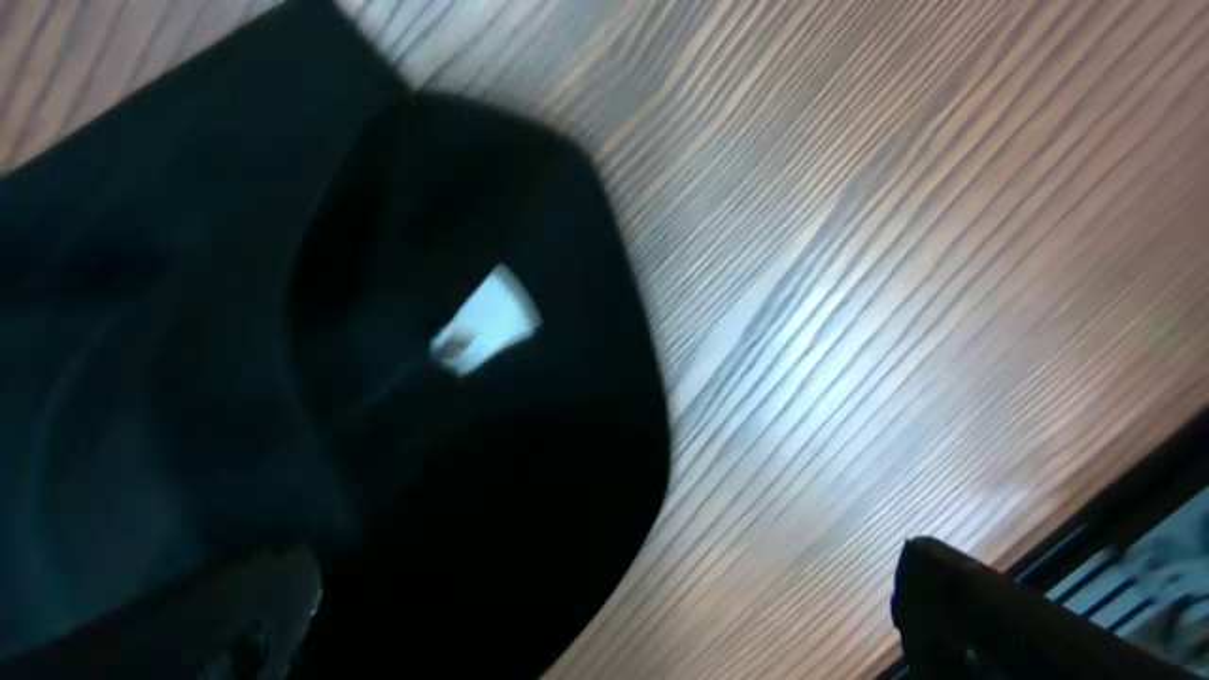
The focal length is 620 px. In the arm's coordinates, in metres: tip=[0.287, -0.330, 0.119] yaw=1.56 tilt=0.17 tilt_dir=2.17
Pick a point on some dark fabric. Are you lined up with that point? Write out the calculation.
Dark fabric: pixel (257, 229)
Going straight down, the gripper lands at: (555, 312)
Offset right in the image ≈ -0.090 m
Offset up in the image ≈ 0.030 m
Image right, in the arm's axes = (cos(yaw), sin(yaw)) = (cos(1.56), sin(1.56)) = (0.011, 1.000)
Image up, in the arm's axes = (-sin(yaw), cos(yaw)) = (-1.000, 0.011)
Move = offset right * image right + offset up * image up = -0.090 * (0.011, 1.000) + 0.030 * (-1.000, 0.011) = (-0.031, -0.090) m
Target = tip + move = (0.287, -0.330) + (-0.031, -0.090) = (0.256, -0.420) m
Length of the move = sqrt((-0.031)^2 + (-0.090)^2) = 0.095 m
Lined up (within 0.02 m)? 0.095 >= 0.02, so no
